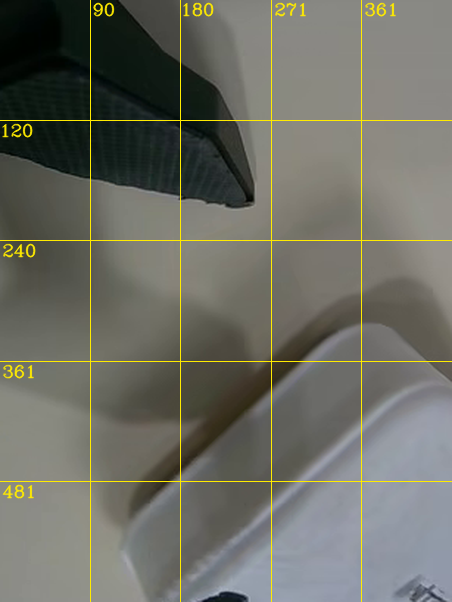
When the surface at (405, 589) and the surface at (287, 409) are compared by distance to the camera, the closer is the surface at (287, 409).
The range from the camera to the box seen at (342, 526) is 4.7 inches.
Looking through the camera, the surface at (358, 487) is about 4.5 inches away.
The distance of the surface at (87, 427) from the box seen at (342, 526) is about 2.4 inches.
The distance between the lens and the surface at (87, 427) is 5.1 inches.
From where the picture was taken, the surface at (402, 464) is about 4.6 inches away.
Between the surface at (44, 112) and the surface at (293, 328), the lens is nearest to the surface at (44, 112).
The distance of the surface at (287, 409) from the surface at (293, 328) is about 0.8 inches.
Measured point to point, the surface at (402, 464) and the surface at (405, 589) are 2.3 inches apart.
